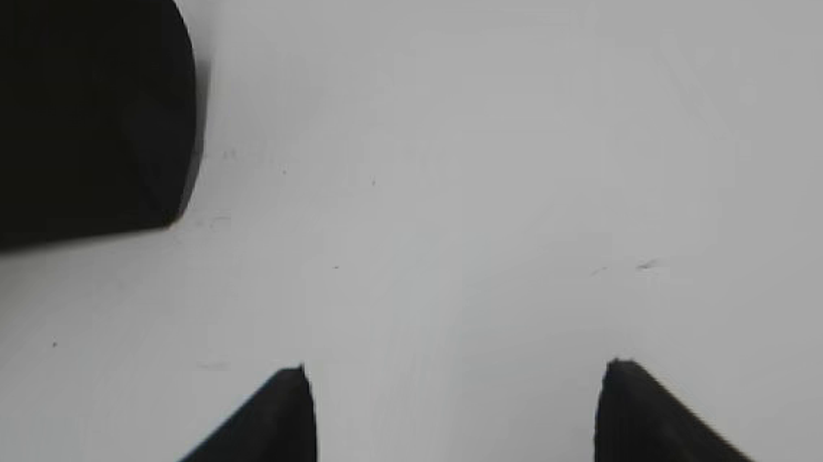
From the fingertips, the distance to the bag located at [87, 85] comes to 31 centimetres.
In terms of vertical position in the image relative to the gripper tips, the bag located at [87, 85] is further up.
